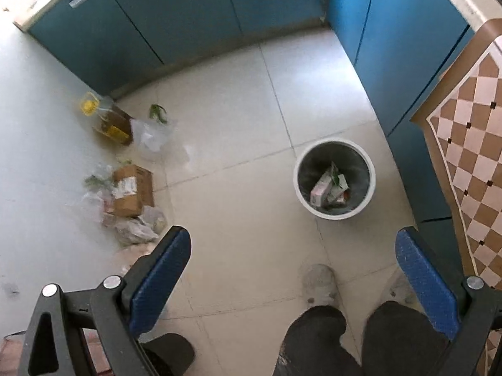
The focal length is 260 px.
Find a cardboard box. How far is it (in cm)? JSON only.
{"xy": [133, 190], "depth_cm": 86.9}
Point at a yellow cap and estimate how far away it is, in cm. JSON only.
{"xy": [88, 105], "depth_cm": 81.4}
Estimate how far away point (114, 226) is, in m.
0.862
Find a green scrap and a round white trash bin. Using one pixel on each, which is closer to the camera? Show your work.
Green scrap: pixel (158, 112), depth ≈ 111.0 cm
Round white trash bin: pixel (367, 158), depth ≈ 73.9 cm
Depths: 73.9 < 111.0
Closer to the camera: round white trash bin
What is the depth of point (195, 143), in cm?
105.9
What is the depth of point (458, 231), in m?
0.474
